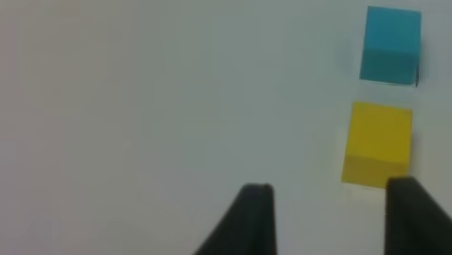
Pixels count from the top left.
(1) Ranking the objects by how close they appear to the image's bottom edge, closest first, does the yellow block at (378,148) rank above the sky-blue block at (393,29)?
Solution: Yes.
(2) Reading the photo right to left like a line of Arabic text, do you come to the sky-blue block at (393,29) after or before the photo's centre?
Solution: Before.
(3) Should a centred tool travel away from or towards the left side of the frame to grab the sky-blue block at (393,29)?
Solution: Away from.
